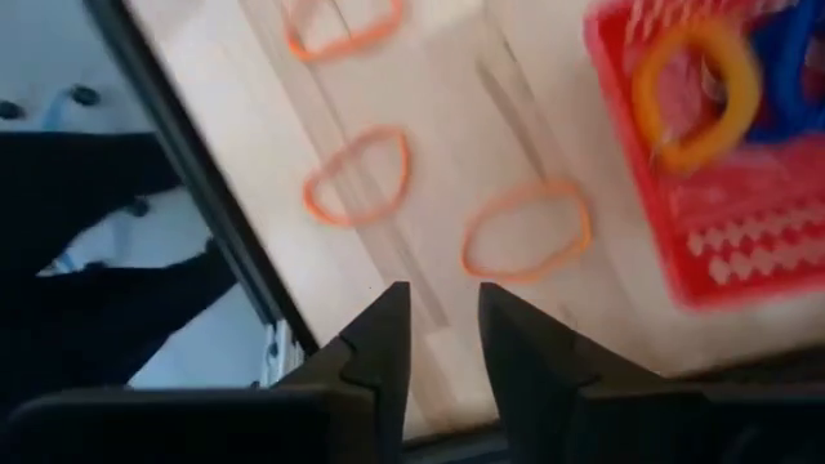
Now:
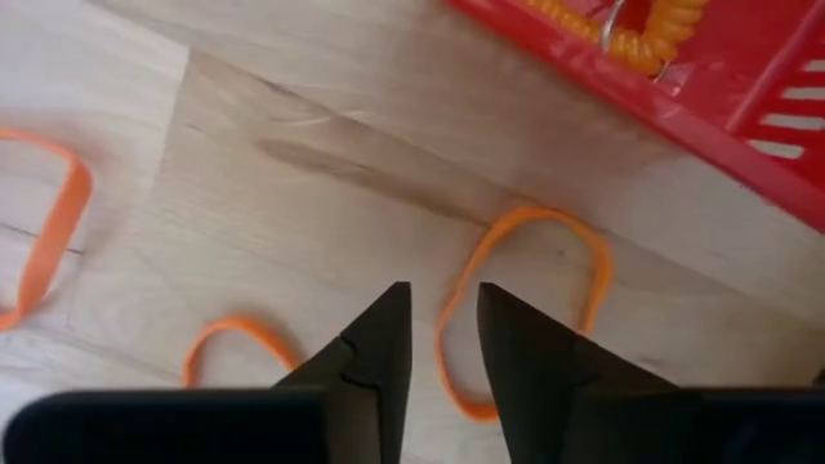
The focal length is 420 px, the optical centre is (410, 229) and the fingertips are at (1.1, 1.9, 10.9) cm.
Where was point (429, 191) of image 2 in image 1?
[537, 153]
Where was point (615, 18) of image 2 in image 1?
[679, 134]
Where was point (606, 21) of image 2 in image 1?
[668, 128]
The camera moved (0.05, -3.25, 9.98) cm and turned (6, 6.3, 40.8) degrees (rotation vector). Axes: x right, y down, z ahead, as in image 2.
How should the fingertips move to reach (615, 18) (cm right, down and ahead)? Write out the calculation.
In image 1: (679, 134)
Lens distortion: small
With the camera's turn undone = (679, 134) rotated by (-6, -6.3, -40.8) degrees = (513, 55)
Shift in x = 513 - 615 = -102 px
Pixels from centre = 513 - 410 = 103 px
Depth = (focal length · move right - pixels from centre · move ahead) / shift = (420 · 0.05 - 103 · 9.98) / (-102) = (21 - 1027.94) / (-102) = -1006.94 / (-102) = 9.9 cm
Right of the camera = (x - centre x) · depth / focal length = (615 - 410) · 9.9 / 420 = 4.8 cm
Down from the camera = (y - centre y) · depth / focal length = (18 - 229) · 9.9 / 420 = -5.0 cm
Offset = (right, down, depth) - fingertips = (4.8, -5.0, 9.9) - (1.1, 1.9, 10.9) = (3.7, -6.9, -1.0) cm
Would the fingertips close on that exact spot? no
